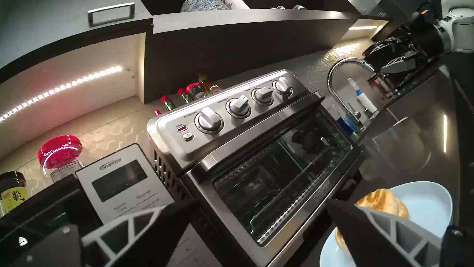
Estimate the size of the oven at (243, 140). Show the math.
True size ≈ 30.0 cm
Endpoints: (203, 99), (317, 215)
Size in the image = √((317 - 203)² + (215 - 99)²) = 163 px
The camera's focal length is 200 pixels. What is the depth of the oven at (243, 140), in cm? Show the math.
Depth = focal length × true size / size in the image = 200 × 30.0 / 163 = 36.8 cm
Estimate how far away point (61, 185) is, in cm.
20.0
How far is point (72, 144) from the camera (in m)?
0.44
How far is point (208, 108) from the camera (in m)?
0.34
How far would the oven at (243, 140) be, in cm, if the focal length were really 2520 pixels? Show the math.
Depth = focal length × true size / size in the image = 2520 × 30.0 / 163 = 463.8 cm
